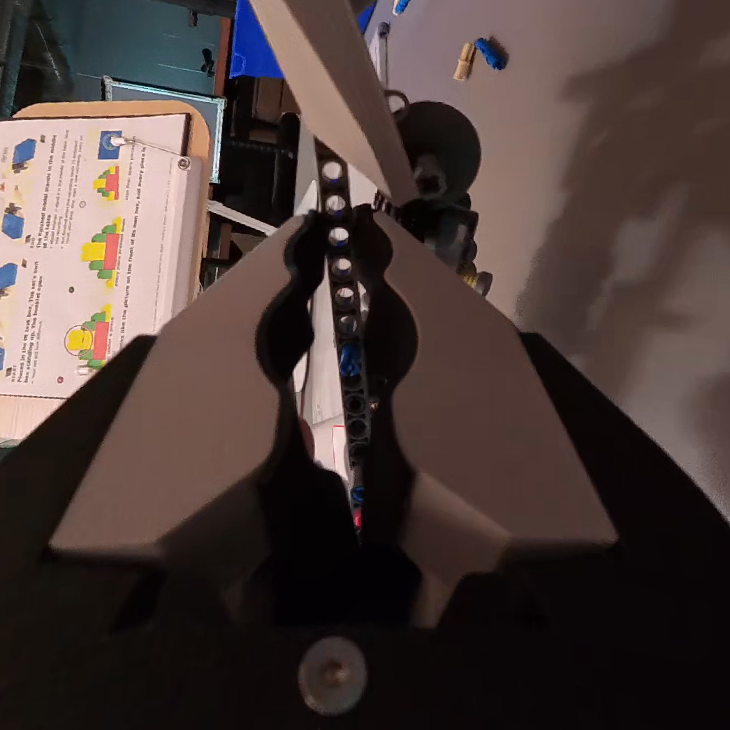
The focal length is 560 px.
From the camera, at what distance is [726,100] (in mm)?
115

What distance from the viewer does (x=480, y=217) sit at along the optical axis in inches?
8.60

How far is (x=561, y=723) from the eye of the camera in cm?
5.3

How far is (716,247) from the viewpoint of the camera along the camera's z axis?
4.66 inches

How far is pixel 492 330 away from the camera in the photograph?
9.8cm

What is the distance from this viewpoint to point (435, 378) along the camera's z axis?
0.089 meters

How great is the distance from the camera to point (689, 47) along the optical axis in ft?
0.404

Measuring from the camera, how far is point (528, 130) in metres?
0.187

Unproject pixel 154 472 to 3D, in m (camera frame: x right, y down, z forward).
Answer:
(-0.027, 0.013, 0.074)

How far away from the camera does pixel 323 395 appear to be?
1.504ft
